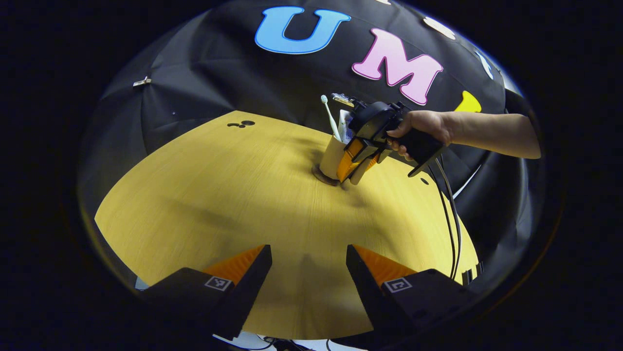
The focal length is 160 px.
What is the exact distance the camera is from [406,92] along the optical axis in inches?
17.55

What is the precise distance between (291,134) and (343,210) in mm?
381

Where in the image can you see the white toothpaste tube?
[344,125]

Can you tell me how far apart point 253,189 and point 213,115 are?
52.8 centimetres

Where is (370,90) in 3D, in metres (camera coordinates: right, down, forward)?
(0.223, -0.378, 0.471)

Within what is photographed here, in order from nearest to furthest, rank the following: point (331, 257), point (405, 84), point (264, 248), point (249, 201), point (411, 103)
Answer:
point (264, 248) → point (331, 257) → point (249, 201) → point (405, 84) → point (411, 103)

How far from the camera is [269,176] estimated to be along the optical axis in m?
0.33

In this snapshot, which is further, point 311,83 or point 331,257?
point 311,83

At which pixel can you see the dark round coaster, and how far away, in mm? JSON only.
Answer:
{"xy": [322, 176], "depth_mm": 380}

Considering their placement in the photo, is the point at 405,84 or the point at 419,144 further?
the point at 405,84

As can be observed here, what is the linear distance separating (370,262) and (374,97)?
61.3cm

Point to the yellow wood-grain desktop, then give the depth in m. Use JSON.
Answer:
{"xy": [233, 204], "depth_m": 0.237}

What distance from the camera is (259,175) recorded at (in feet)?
1.05

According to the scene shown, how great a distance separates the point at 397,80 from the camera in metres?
0.41

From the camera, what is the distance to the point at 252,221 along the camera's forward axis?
22.6cm

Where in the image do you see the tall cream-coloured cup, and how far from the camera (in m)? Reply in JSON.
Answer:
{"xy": [333, 157], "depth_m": 0.336}

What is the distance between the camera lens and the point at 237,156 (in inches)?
13.64

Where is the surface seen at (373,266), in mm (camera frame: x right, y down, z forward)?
(50, 80, 100)

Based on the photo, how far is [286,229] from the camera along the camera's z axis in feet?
0.77

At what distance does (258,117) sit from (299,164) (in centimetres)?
37.9

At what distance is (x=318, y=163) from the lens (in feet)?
1.43
